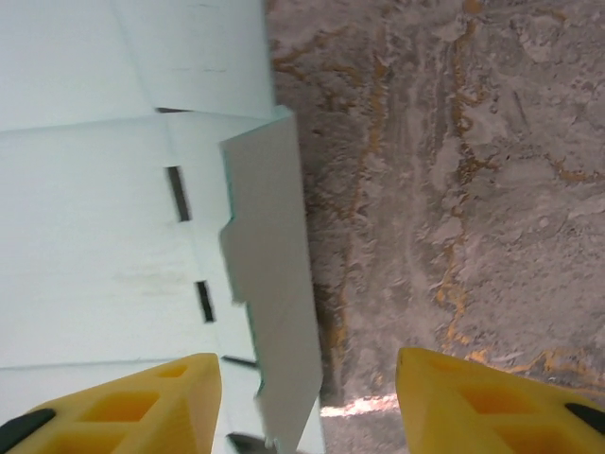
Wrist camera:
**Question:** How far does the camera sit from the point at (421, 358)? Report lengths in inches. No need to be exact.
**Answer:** I'd say 3in.

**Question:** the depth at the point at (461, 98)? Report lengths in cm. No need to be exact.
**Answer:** Roughly 12cm.

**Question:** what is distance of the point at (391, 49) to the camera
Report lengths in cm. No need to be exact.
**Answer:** About 12cm from the camera.

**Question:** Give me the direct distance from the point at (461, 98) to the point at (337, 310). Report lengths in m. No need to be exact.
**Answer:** I get 0.09m.

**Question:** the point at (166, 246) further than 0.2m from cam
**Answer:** No

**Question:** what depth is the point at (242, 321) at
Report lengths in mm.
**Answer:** About 154mm from the camera.

